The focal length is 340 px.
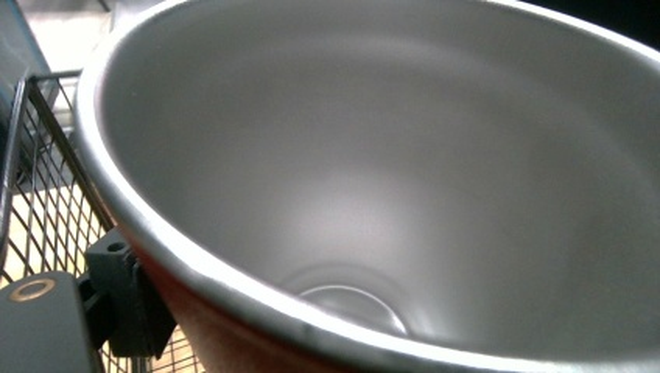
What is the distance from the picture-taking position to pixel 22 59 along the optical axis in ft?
4.008

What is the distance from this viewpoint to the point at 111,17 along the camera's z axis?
2.231 meters

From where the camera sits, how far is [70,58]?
5.759ft
